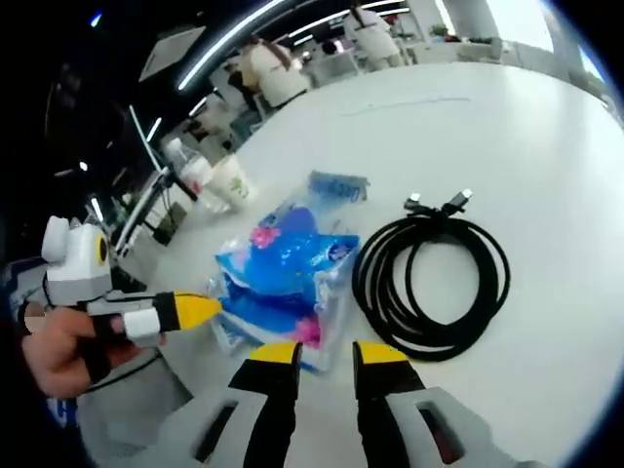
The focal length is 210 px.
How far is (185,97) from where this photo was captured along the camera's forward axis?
3002 millimetres

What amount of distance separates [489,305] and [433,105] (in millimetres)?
367

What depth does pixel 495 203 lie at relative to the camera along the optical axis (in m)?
0.14

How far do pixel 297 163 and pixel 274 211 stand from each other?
12.7 centimetres

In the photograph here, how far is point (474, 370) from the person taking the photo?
0.08m

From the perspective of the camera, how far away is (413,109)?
29.7 centimetres

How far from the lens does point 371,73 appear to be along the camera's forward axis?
67.9cm

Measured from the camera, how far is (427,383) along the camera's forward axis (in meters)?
0.09

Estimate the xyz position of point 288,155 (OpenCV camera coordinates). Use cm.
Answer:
(-6.7, -17.7, 38.7)

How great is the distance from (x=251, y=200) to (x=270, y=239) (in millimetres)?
177

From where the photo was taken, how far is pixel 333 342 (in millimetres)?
135

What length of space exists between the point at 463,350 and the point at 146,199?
63.8cm

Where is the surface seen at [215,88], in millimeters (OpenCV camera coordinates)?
(-2189, -3226, 2969)

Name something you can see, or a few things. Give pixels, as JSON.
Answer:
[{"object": "coiled black cable", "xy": [429, 278]}]

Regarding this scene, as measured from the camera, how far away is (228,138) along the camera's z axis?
10.470 ft

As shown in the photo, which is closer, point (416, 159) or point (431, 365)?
point (431, 365)

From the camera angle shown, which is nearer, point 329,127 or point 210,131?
point 329,127

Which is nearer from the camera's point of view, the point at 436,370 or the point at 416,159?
the point at 436,370
